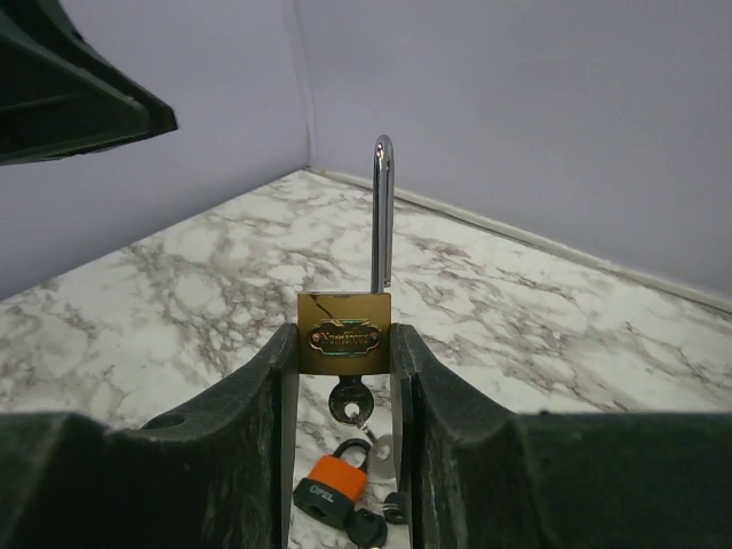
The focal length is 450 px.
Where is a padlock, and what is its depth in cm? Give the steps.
Pixel: (328, 494)
Opposite edges: (315, 517), (354, 440)
Size in the image = sqrt((354 - 315)**2 + (517 - 440)**2) = 86 px
Real size ~ 6.9 cm
Depth = focal length * real size / size in the image = 450 * 6.9 / 86 = 36.1 cm
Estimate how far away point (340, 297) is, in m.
0.14
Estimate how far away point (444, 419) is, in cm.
7.3
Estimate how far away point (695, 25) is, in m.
0.42
